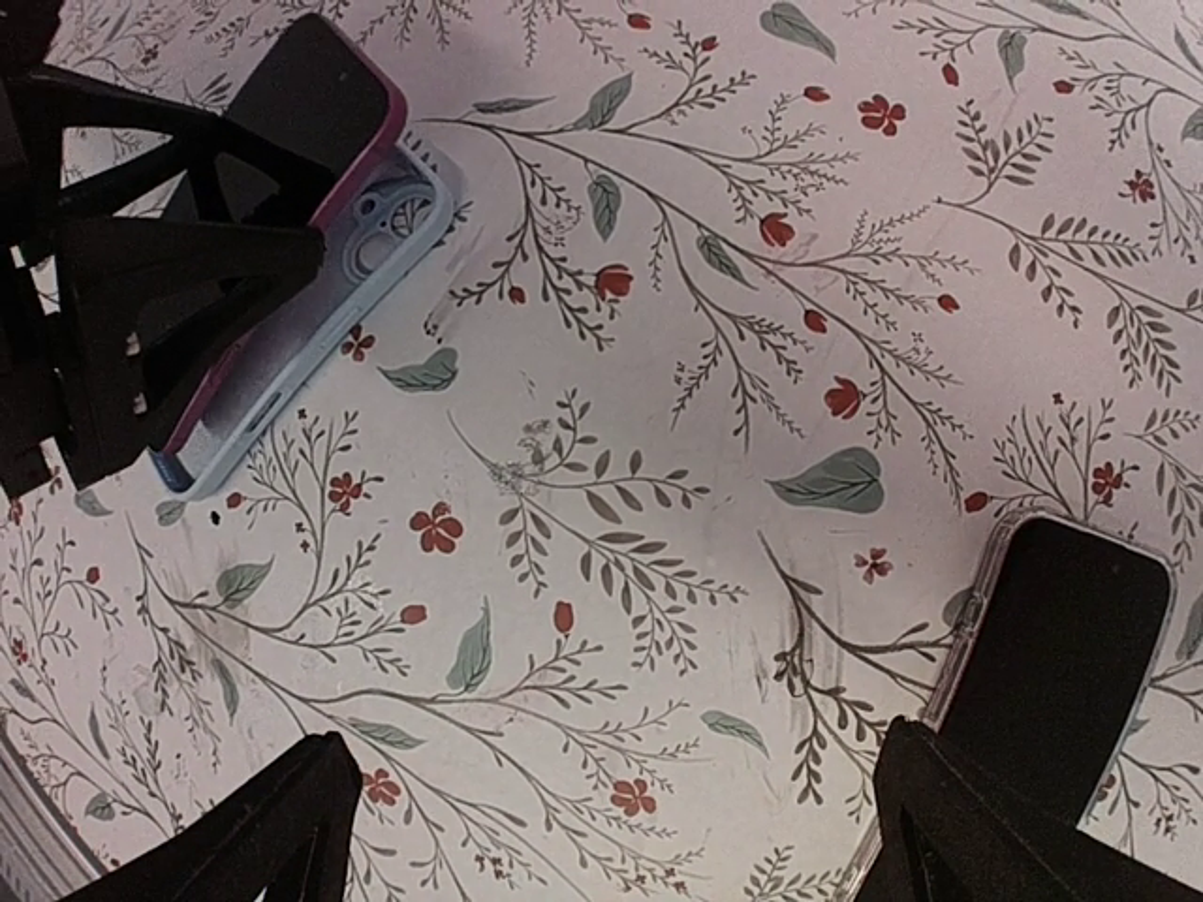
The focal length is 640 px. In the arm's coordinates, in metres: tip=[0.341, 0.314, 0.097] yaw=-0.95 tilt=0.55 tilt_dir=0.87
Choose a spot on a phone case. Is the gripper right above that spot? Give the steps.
Phone case: pixel (970, 615)
Where the gripper would land: (657, 651)
Gap right in the image: about 0.096 m
Gap up in the image: about 0.005 m
Image right, in the arm's axes = (cos(yaw), sin(yaw)) = (cos(-0.95), sin(-0.95)) = (0.582, -0.813)
Image up, in the arm's axes = (-sin(yaw), cos(yaw)) = (0.813, 0.582)
Move = gap right * image right + gap up * image up = 0.096 * (0.582, -0.813) + 0.005 * (0.813, 0.582) = (0.060, -0.075) m
Goal = tip + move = (0.341, 0.314) + (0.060, -0.075) = (0.401, 0.239) m
Distance to move = sqrt(0.060^2 + (-0.075)^2) = 0.096 m
Lined up (within 0.02 m)? 0.096 >= 0.02, so no
